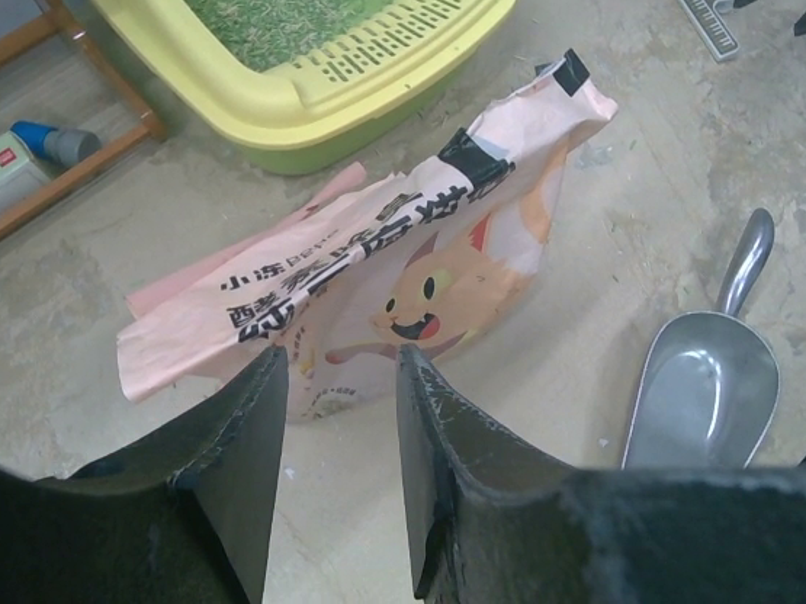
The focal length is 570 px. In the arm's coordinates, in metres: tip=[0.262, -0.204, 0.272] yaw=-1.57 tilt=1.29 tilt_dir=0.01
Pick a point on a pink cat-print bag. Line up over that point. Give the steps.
Pink cat-print bag: pixel (417, 259)
Spot straight below the gripper: (368, 465)
Error right in the picture ~ 0.029 m
Error up in the picture ~ 0.085 m
Picture right, in the arm's axes = (cos(yaw), sin(yaw)) = (cos(-1.57), sin(-1.57)) = (0.001, -1.000)
Picture up, in the arm's axes = (-sin(yaw), cos(yaw)) = (1.000, 0.001)
Move = error right * picture right + error up * picture up = 0.029 * (0.001, -1.000) + 0.085 * (1.000, 0.001) = (0.085, -0.029) m
New position = tip + move = (0.262, -0.204) + (0.085, -0.029) = (0.347, -0.233) m
Distance to move = sqrt(0.085**2 + (-0.029)**2) = 0.090 m
Lined up before moving (within 0.02 m)? 0.090 >= 0.02, so no
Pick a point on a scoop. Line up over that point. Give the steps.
Scoop: pixel (707, 389)
Spot straight below the gripper: (368, 465)
Error right in the picture ~ 0.234 m
Error up in the picture ~ 0.046 m
Picture right, in the arm's axes = (cos(yaw), sin(yaw)) = (cos(-1.57), sin(-1.57)) = (0.001, -1.000)
Picture up, in the arm's axes = (-sin(yaw), cos(yaw)) = (1.000, 0.001)
Move = error right * picture right + error up * picture up = 0.234 * (0.001, -1.000) + 0.046 * (1.000, 0.001) = (0.046, -0.234) m
New position = tip + move = (0.262, -0.204) + (0.046, -0.234) = (0.308, -0.438) m
Distance to move = sqrt(0.046**2 + (-0.234)**2) = 0.238 m
Lined up before moving (within 0.02 m)? 0.238 >= 0.02, so no
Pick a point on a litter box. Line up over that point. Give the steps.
Litter box: pixel (337, 84)
Spot straight below the gripper: (368, 465)
Error right in the picture ~ -0.017 m
Error up in the picture ~ 0.229 m
Picture right, in the arm's axes = (cos(yaw), sin(yaw)) = (cos(-1.57), sin(-1.57)) = (0.001, -1.000)
Picture up, in the arm's axes = (-sin(yaw), cos(yaw)) = (1.000, 0.001)
Move = error right * picture right + error up * picture up = -0.017 * (0.001, -1.000) + 0.229 * (1.000, 0.001) = (0.229, 0.017) m
New position = tip + move = (0.262, -0.204) + (0.229, 0.017) = (0.491, -0.187) m
Distance to move = sqrt(0.229**2 + 0.017**2) = 0.230 m
Lined up before moving (within 0.02 m)? 0.230 >= 0.02, so no
